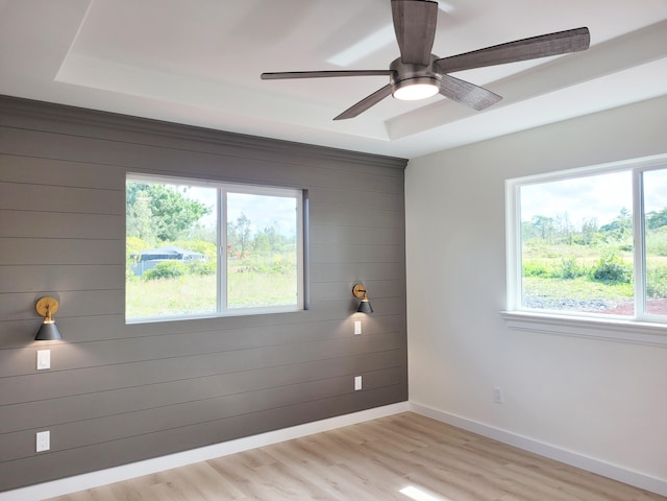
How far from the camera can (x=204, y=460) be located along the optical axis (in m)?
3.57

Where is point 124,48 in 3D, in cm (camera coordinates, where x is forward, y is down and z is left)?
(264, -108, 112)

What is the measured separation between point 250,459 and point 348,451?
2.43 feet

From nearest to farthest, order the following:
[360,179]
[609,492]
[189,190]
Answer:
[609,492]
[189,190]
[360,179]

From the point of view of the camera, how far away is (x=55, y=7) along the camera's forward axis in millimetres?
1933

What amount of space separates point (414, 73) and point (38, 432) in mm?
2955

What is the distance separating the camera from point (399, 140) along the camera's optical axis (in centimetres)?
401

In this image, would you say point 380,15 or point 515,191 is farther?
point 515,191

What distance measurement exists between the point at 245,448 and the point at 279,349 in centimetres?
78

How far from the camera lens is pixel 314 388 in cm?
417

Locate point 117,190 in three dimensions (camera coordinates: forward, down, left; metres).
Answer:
(3.30, -0.40, 1.44)

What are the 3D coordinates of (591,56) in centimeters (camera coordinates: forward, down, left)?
(268, -105, -140)

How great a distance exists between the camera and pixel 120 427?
3.26m

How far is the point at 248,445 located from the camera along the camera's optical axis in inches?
149

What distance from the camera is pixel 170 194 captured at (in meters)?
3.62

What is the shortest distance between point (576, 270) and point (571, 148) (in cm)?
88

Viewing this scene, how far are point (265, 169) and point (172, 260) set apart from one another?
1.02 m

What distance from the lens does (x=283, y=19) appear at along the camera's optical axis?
2.33 m

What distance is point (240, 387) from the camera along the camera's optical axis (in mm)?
3777

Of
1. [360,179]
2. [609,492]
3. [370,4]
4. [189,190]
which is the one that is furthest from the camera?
[360,179]

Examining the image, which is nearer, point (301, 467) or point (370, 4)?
point (370, 4)

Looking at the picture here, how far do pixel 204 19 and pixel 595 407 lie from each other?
133 inches
